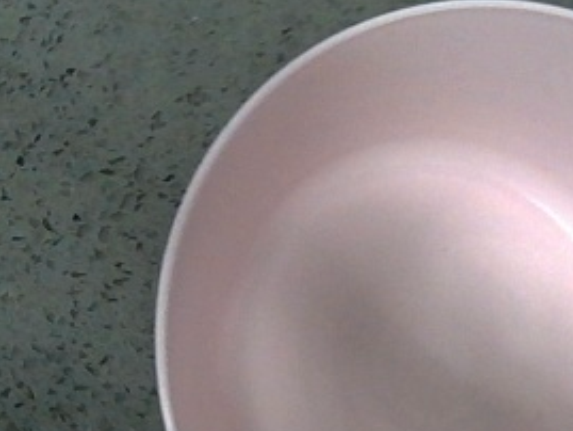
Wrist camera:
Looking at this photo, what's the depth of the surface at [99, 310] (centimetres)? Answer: 17.1 cm
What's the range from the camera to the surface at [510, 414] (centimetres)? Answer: 17.9 cm
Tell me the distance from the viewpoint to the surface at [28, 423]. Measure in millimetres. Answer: 164 mm
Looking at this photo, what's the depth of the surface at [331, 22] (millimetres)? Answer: 197 mm
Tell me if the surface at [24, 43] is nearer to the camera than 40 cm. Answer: yes
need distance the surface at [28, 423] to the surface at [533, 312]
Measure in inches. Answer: 4.3 in
